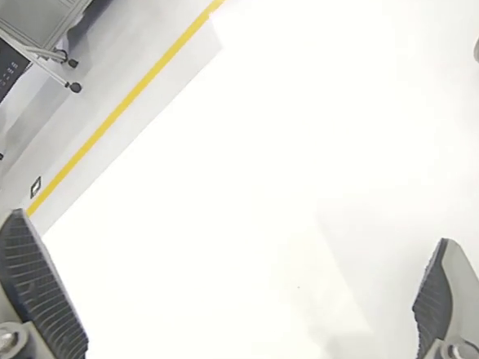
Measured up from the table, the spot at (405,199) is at 0.00m.
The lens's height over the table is 0.23m.
